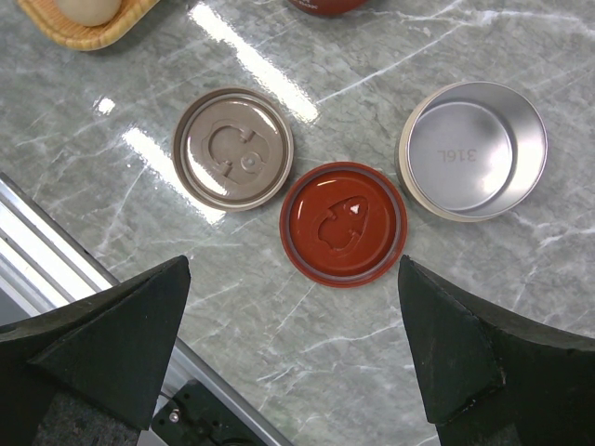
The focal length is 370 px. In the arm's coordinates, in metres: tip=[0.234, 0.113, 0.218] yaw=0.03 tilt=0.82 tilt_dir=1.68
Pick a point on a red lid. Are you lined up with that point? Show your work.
Red lid: pixel (344, 214)
Going straight down, the gripper lands at: (319, 228)
Gap right in the image ~ 0.024 m
Gap up in the image ~ 0.013 m
Image right, in the arm's axes = (cos(yaw), sin(yaw)) = (cos(0.03), sin(0.03)) = (1.000, 0.030)
Image up, in the arm's axes = (-sin(yaw), cos(yaw)) = (-0.030, 1.000)
Move = gap right * image right + gap up * image up = 0.024 * (1.000, 0.030) + 0.013 * (-0.030, 1.000) = (0.024, 0.014) m
New position = tip + move = (0.234, 0.113) + (0.024, 0.014) = (0.258, 0.127) m
Length of the move = sqrt(0.024**2 + 0.014**2) = 0.028 m
Lined up (within 0.02 m)? 0.028 >= 0.02, so no
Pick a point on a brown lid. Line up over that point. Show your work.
Brown lid: pixel (232, 153)
Going straight down, the gripper lands at: (319, 228)
Gap right in the image ~ -0.084 m
Gap up in the image ~ 0.073 m
Image right, in the arm's axes = (cos(yaw), sin(yaw)) = (cos(0.03), sin(0.03)) = (1.000, 0.030)
Image up, in the arm's axes = (-sin(yaw), cos(yaw)) = (-0.030, 1.000)
Move = gap right * image right + gap up * image up = -0.084 * (1.000, 0.030) + 0.073 * (-0.030, 1.000) = (-0.086, 0.070) m
New position = tip + move = (0.234, 0.113) + (-0.086, 0.070) = (0.148, 0.183) m
Length of the move = sqrt((-0.086)**2 + 0.070**2) = 0.111 m
Lined up before moving (within 0.02 m)? 0.111 >= 0.02, so no
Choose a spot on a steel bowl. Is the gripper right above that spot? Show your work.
Steel bowl: pixel (471, 152)
Going straight down, the gripper lands at: (319, 228)
Gap right in the image ~ 0.140 m
Gap up in the image ~ 0.071 m
Image right, in the arm's axes = (cos(yaw), sin(yaw)) = (cos(0.03), sin(0.03)) = (1.000, 0.030)
Image up, in the arm's axes = (-sin(yaw), cos(yaw)) = (-0.030, 1.000)
Move = gap right * image right + gap up * image up = 0.140 * (1.000, 0.030) + 0.071 * (-0.030, 1.000) = (0.138, 0.075) m
New position = tip + move = (0.234, 0.113) + (0.138, 0.075) = (0.372, 0.188) m
Length of the move = sqrt(0.138**2 + 0.075**2) = 0.157 m
Lined up (within 0.02 m)? 0.157 >= 0.02, so no
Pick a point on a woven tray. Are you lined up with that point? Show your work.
Woven tray: pixel (75, 36)
Going straight down, the gripper lands at: (319, 228)
Gap right in the image ~ -0.230 m
Gap up in the image ~ 0.182 m
Image right, in the arm's axes = (cos(yaw), sin(yaw)) = (cos(0.03), sin(0.03)) = (1.000, 0.030)
Image up, in the arm's axes = (-sin(yaw), cos(yaw)) = (-0.030, 1.000)
Move = gap right * image right + gap up * image up = -0.230 * (1.000, 0.030) + 0.182 * (-0.030, 1.000) = (-0.235, 0.175) m
New position = tip + move = (0.234, 0.113) + (-0.235, 0.175) = (-0.001, 0.288) m
Length of the move = sqrt((-0.235)**2 + 0.175**2) = 0.293 m
Lined up (within 0.02 m)? 0.293 >= 0.02, so no
